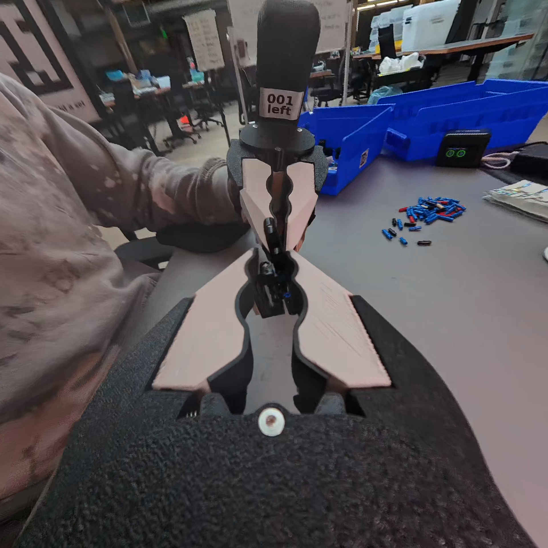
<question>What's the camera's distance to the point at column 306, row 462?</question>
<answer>4.5 cm.</answer>
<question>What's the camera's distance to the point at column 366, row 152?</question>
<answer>49.7 cm.</answer>
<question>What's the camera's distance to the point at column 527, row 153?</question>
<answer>41.2 cm.</answer>
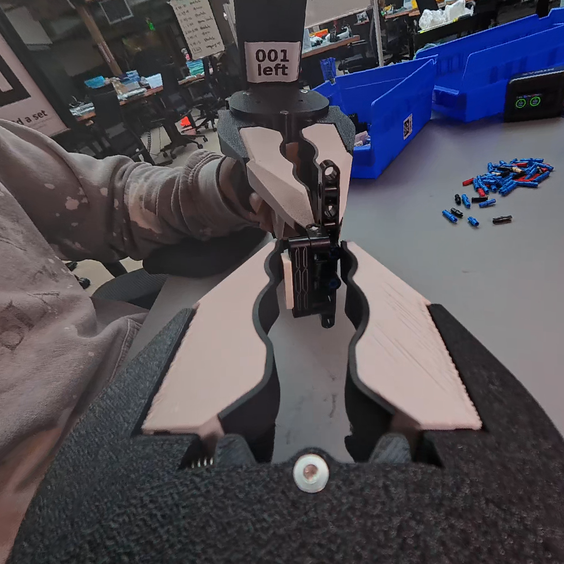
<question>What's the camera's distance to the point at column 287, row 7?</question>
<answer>19.1 cm.</answer>
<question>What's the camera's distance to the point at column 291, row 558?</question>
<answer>4.4 cm.</answer>
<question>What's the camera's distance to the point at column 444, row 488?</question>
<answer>4.8 cm.</answer>
